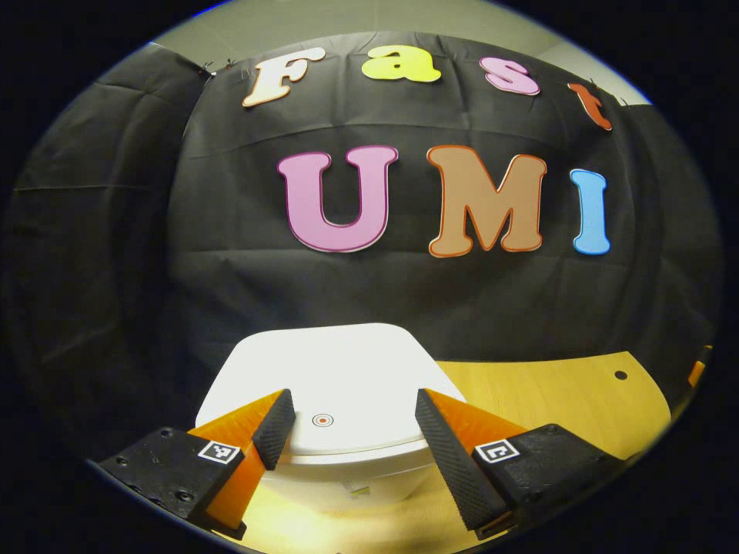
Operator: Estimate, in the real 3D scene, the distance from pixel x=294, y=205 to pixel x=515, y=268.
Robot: about 62.3 cm
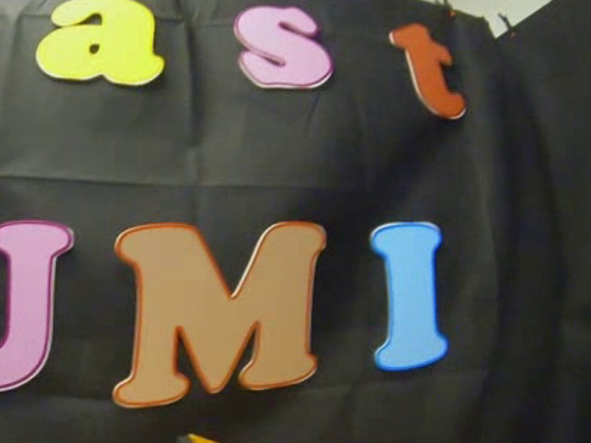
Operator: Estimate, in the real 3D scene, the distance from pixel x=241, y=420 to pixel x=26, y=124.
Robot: about 64.4 cm
